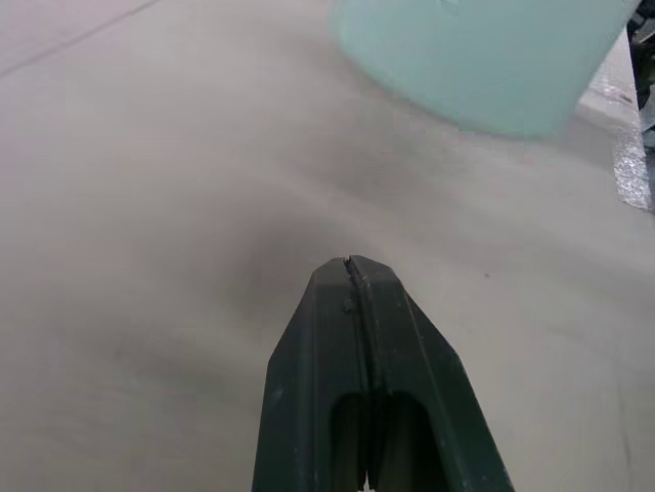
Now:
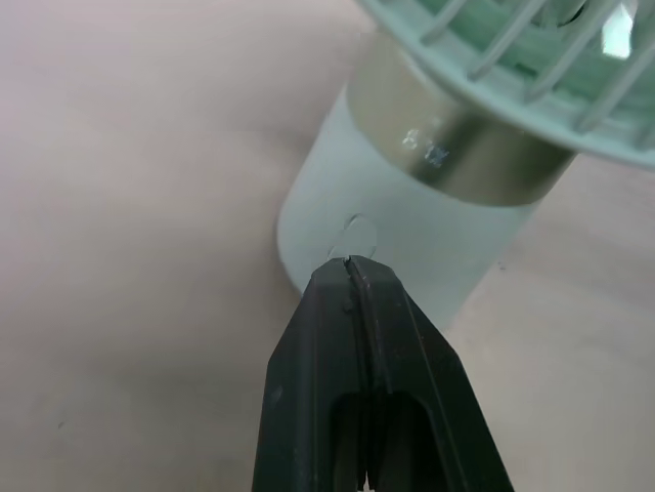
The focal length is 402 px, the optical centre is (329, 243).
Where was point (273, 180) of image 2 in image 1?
[296, 196]
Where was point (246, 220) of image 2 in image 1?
[273, 228]
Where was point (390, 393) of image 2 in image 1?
on the gripper
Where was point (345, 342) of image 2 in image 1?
on the gripper
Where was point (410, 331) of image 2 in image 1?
on the gripper
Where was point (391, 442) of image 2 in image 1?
on the gripper
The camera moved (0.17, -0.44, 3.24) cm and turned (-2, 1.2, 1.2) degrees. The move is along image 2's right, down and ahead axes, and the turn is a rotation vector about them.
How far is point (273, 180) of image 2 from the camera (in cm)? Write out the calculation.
Match in image 1: (296, 196)
Lens distortion: small
Corrected for the turn = (296, 196) rotated by (2, -1.2, -1.2) degrees = (286, 182)
Disparity in x = 286 - 273 = 13 px
Pixels from centre = 286 - 329 = -43 px
Depth = (focal length * move right - pixels from centre * move ahead) / disparity = (402 * 0.17 - (-43) * 3.24) / 13 = (68.34 - (-139.32)) / 13 = 207.66 / 13 = 16.0 cm
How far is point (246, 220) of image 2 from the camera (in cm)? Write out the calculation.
Match in image 1: (273, 228)
Lens distortion: small
Corrected for the turn = (273, 228) rotated by (2, -1.2, -1.2) degrees = (264, 215)
Disparity in x = 264 - 246 = 18 px
Pixels from centre = 264 - 329 = -65 px
Depth = (focal length * move right - pixels from centre * move ahead) / disparity = (402 * 0.17 - (-65) * 3.24) / 18 = (68.34 - (-210.6)) / 18 = 278.94 / 18 = 15.5 cm
